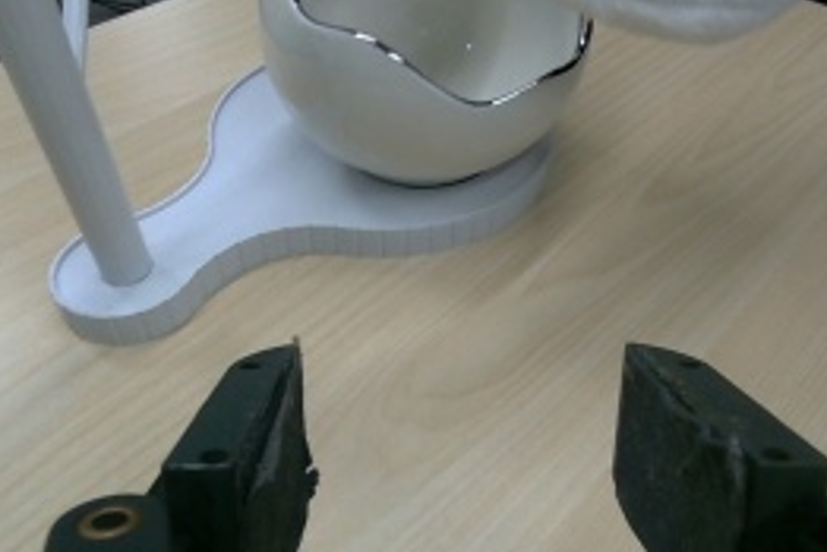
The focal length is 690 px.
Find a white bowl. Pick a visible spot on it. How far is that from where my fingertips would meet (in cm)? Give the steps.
Where the fingertips would meet: at (469, 385), depth ≈ 11.2 cm
White bowl: at (386, 61), depth ≈ 23.0 cm
Ahead = object depth - fingertip depth = 23.0 - 11.2 = 11.8 cm
Right of the fingertips ≈ -1.6 cm
Down from the fingertips ≈ -10.3 cm
Distance = √(ahead² + right² + down²) = √(11.8² + (-1.6)² + (-10.3)²) = 15.7 cm
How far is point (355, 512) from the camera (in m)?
0.21
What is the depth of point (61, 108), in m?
0.21
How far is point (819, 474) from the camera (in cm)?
6.9
